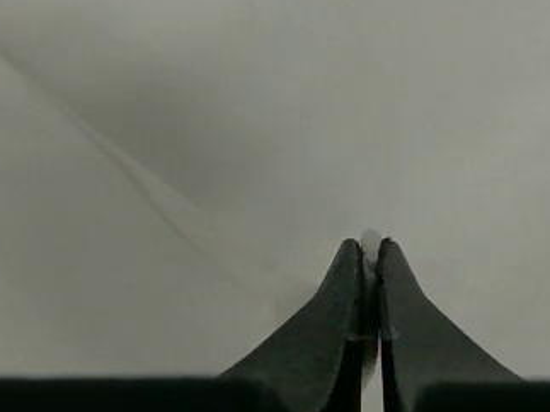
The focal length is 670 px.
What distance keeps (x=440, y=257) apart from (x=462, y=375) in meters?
0.193

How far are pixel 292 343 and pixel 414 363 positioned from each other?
18 mm

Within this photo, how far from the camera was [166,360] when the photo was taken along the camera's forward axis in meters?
0.238

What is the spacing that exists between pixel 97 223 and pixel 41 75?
2.23 inches

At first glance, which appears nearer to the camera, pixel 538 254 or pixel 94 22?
pixel 94 22

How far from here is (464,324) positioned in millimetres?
263

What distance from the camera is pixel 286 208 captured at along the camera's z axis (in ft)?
0.841

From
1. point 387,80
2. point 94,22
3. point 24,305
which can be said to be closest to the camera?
point 24,305

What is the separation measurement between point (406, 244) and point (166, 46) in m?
0.120

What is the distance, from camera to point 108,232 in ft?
0.795

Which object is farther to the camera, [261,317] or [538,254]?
[538,254]

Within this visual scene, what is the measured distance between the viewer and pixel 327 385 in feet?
0.244

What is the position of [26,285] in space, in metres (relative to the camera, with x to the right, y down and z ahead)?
(-0.080, 0.025, 0.234)

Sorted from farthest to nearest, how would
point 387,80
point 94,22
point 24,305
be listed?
point 387,80, point 94,22, point 24,305

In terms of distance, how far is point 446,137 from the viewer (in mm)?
276

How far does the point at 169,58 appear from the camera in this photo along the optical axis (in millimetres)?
258

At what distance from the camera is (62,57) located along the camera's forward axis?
0.250 meters

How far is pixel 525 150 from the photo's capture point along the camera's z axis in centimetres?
28.3

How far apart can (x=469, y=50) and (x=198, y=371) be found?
175mm

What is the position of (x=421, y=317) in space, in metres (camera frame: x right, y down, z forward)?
(0.022, 0.017, 0.099)

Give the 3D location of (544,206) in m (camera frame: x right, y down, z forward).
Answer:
(0.118, 0.001, 0.280)

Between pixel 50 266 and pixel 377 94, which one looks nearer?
pixel 50 266

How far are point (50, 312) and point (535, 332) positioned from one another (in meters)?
0.185
